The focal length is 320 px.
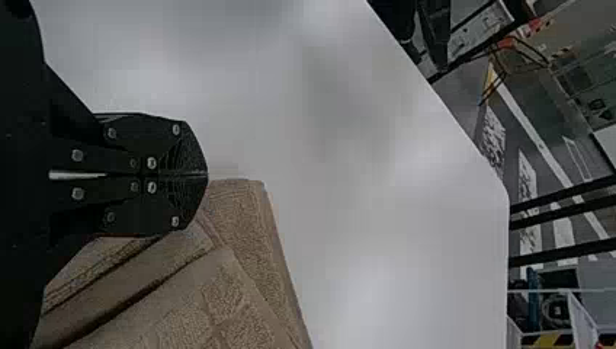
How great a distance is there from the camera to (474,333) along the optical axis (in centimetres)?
38.3

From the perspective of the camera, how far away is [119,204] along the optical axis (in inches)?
5.25

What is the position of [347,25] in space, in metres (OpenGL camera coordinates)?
(0.055, 0.232, -0.494)

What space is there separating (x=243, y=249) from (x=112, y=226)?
11.2 cm

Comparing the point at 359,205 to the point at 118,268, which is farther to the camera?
the point at 359,205

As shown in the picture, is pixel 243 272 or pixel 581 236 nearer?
pixel 243 272

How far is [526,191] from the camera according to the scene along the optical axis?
347.2 centimetres

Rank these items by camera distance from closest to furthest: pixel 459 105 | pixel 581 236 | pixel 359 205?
pixel 359 205 → pixel 459 105 → pixel 581 236

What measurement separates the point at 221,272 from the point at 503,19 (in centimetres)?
420.8

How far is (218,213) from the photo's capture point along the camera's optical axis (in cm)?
23.2

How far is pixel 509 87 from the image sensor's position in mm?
4944

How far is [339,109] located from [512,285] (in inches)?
100.78

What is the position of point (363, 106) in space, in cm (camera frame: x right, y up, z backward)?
(6.9, 9.0, -42.8)

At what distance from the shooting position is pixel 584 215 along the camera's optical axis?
4.562m

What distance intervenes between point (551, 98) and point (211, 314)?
8397 mm

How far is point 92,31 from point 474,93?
4.068 meters

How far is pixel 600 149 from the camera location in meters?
6.575

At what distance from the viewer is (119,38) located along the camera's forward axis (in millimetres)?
244

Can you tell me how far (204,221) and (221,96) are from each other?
0.120 metres

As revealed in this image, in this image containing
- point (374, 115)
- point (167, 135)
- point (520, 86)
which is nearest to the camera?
point (167, 135)

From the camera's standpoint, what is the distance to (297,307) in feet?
0.765

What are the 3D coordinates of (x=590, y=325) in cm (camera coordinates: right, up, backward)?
(144.6, -79.0, -163.4)

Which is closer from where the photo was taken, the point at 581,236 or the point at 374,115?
the point at 374,115
